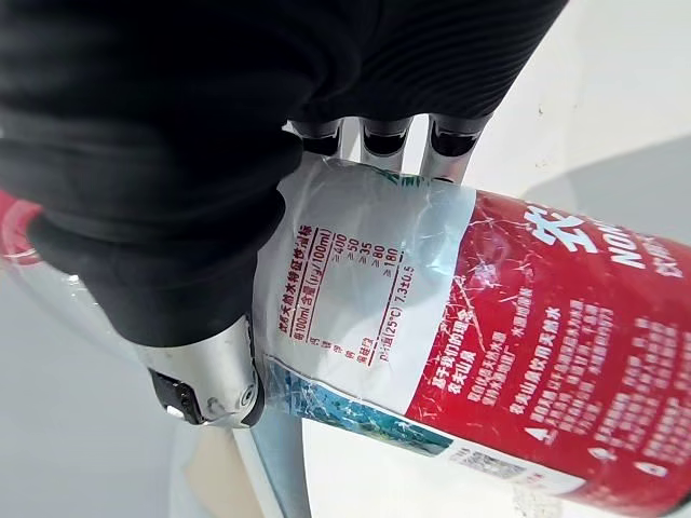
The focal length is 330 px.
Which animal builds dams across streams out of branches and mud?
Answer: Beavers build dams out of branches and mud.
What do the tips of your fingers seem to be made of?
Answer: They seem to be made of shiny, silver-coloured metal.
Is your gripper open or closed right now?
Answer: Closed around an object
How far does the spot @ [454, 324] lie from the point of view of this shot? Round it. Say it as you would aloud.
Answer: Eight centimetres
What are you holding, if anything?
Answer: A plastic water bottle
